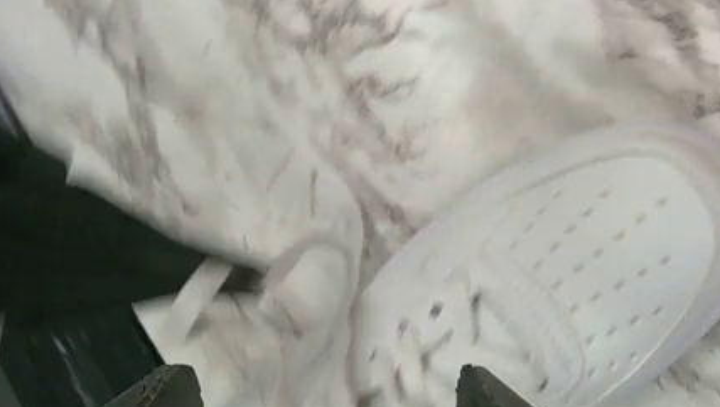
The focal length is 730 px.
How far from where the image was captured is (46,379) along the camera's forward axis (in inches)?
18.46

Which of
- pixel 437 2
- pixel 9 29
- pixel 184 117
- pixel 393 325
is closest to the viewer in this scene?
pixel 393 325

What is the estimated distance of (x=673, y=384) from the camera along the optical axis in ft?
0.898

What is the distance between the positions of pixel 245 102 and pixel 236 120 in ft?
0.036

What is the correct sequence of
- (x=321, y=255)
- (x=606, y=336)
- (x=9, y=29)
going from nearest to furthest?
1. (x=606, y=336)
2. (x=321, y=255)
3. (x=9, y=29)

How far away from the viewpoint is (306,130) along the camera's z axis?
0.368 metres

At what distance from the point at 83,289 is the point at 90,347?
279 millimetres

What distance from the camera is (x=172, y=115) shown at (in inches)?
16.42

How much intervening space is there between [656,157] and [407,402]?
11.2 centimetres

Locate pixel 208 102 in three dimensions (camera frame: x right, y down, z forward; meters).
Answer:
(-0.082, -0.054, 0.404)

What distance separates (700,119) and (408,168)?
0.122m

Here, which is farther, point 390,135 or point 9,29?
point 9,29

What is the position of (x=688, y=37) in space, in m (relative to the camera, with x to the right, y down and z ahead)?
(0.121, -0.060, 0.278)

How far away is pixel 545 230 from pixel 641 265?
0.033 meters

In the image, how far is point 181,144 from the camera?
0.413 metres

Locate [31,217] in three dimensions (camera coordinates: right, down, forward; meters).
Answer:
(-0.086, 0.004, 0.190)

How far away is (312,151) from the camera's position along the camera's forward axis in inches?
14.39

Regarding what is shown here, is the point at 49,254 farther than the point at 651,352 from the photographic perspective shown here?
No

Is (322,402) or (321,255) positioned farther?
(321,255)

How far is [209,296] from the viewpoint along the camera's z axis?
0.215m

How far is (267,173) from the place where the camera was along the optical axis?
38.1 centimetres

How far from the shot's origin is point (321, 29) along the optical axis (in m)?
0.365

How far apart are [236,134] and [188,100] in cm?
4.0
